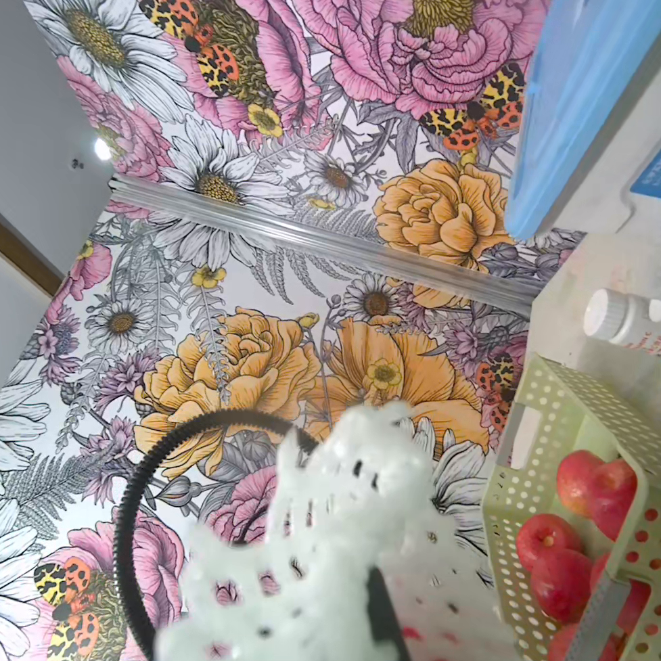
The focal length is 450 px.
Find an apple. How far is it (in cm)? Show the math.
Pixel: (544, 532)
Edges: (516, 550), (573, 527)
Size in the image = √((573 − 516)² + (550 − 527)²) = 61 px
True size ≈ 5.9 cm
Distance = focal length × true size ÷ size in the image = 450 × 5.9 ÷ 61 = 43.5 cm
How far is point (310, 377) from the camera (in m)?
0.87
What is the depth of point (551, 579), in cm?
40.2
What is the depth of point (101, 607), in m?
0.72
